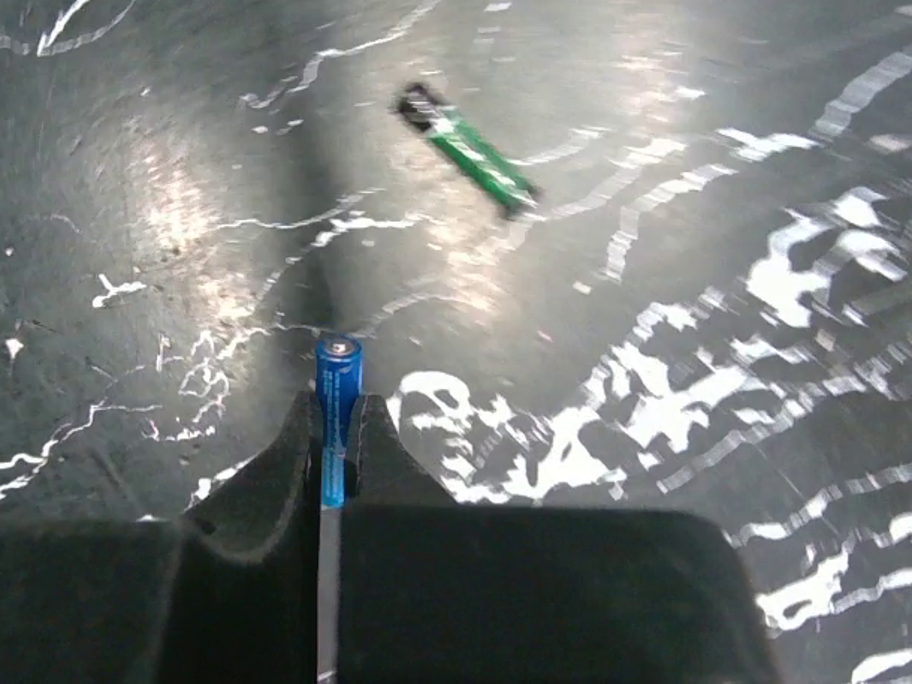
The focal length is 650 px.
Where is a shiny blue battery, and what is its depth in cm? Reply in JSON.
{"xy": [337, 385], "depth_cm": 13.7}
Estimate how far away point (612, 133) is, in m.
0.176
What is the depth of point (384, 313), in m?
0.190
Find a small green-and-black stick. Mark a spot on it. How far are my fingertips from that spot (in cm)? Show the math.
Where the fingertips would meet: at (342, 408), depth: about 14.9 cm
Small green-and-black stick: at (470, 148), depth: about 17.4 cm
Forward = object depth - fingertip depth = 17.4 - 14.9 = 2.5 cm
Right of the fingertips: about 3.3 cm
Down from the fingertips: about -6.6 cm
Straight-line distance = sqrt(forward^2 + right^2 + down^2) = sqrt(2.5^2 + 3.3^2 + (-6.6)^2) = 7.8 cm
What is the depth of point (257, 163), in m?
0.171
